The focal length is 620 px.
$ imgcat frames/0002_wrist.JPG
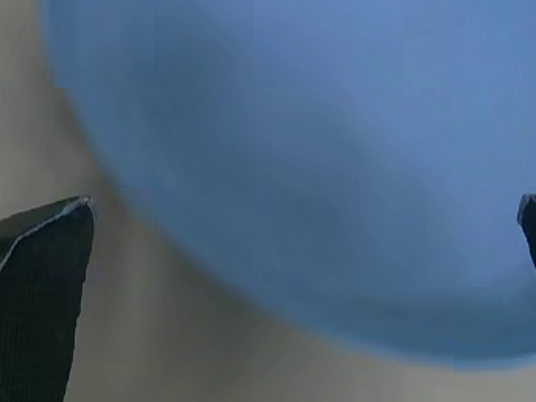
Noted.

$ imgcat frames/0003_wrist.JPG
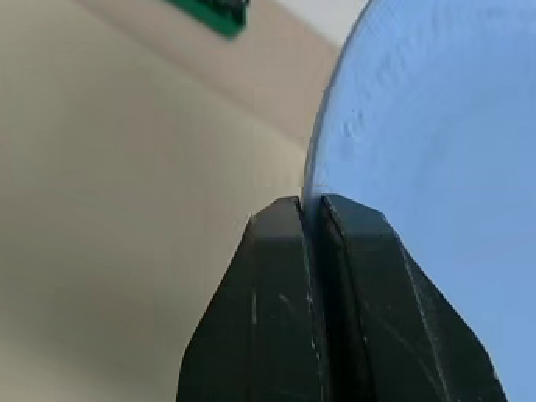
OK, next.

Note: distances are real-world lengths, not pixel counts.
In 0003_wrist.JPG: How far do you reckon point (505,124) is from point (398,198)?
4.7 centimetres
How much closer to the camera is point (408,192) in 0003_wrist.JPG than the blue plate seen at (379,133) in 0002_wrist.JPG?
3.1 centimetres
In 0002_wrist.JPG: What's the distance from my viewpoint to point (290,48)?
16.8 centimetres
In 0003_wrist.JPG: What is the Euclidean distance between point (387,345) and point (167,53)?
36.0 centimetres
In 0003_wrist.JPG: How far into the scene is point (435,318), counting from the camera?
7.1 centimetres
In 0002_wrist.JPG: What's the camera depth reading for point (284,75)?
16.3 centimetres
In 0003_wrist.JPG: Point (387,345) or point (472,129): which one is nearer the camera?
point (387,345)
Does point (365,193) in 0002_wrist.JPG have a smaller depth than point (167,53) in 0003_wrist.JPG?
yes
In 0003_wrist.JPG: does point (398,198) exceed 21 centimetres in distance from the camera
no
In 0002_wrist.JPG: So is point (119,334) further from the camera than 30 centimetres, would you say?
no
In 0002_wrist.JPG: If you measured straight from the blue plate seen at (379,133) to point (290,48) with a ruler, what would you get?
3.4 centimetres
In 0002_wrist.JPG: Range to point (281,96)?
15.9 centimetres
